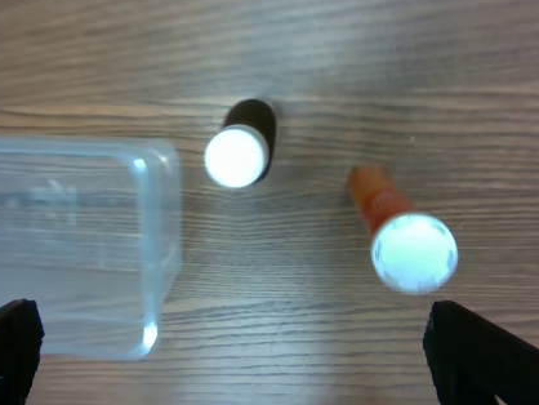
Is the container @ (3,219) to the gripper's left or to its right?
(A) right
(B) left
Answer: B
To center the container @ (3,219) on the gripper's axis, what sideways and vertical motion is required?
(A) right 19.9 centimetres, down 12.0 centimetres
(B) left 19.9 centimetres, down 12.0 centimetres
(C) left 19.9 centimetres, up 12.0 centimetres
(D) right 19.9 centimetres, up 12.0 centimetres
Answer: B
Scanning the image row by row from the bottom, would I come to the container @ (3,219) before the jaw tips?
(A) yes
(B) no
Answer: B
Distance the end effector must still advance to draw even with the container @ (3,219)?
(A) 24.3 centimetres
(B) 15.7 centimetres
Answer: A
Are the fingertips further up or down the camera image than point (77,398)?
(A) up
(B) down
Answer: A
